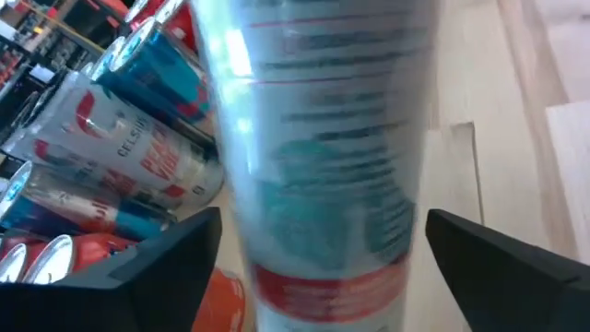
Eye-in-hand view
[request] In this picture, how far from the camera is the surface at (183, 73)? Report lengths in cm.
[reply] 22.7 centimetres
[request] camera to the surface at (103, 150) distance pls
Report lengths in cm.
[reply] 22.2 centimetres
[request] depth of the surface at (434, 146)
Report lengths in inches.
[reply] 9.6 inches
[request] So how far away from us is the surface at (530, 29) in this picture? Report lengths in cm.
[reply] 24.2 centimetres
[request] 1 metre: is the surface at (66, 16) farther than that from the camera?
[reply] Yes
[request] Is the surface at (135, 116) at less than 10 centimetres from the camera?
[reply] No
